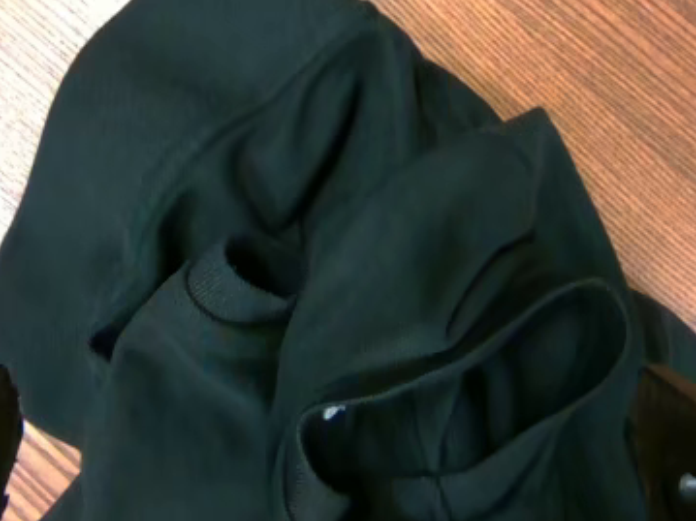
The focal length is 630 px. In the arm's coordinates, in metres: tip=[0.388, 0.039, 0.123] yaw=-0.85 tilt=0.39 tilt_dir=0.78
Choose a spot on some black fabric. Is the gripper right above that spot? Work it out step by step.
Black fabric: pixel (309, 312)
Going straight down, the gripper lands at: (333, 257)
Offset right in the picture ≈ -0.007 m
Offset up in the picture ≈ -0.016 m
Picture right, in the arm's axes = (cos(yaw), sin(yaw)) = (cos(-0.85), sin(-0.85)) = (0.660, -0.751)
Picture up, in the arm's axes = (-sin(yaw), cos(yaw)) = (0.751, 0.660)
Move = offset right × picture right + offset up × picture up = -0.007 × (0.660, -0.751) + (-0.016) × (0.751, 0.660) = (-0.017, -0.005) m
Goal = tip + move = (0.388, 0.039) + (-0.017, -0.005) = (0.371, 0.034) m
Distance to move = √((-0.017)² + (-0.005)²) = 0.018 m
Lined up (within 0.02 m)? 0.018 < 0.02, so yes
